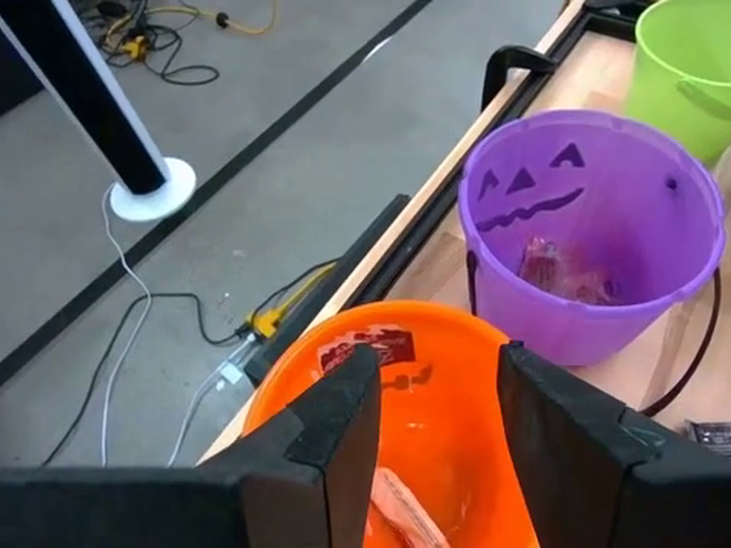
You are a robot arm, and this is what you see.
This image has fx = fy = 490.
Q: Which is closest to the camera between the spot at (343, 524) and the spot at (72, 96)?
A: The spot at (343, 524)
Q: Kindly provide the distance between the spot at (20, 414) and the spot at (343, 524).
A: Roughly 165 cm
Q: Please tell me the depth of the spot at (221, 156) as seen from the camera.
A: Roughly 187 cm
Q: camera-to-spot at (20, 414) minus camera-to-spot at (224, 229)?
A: Roughly -28 cm
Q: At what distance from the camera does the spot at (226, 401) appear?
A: Roughly 132 cm
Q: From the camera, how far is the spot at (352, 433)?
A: Roughly 7 cm
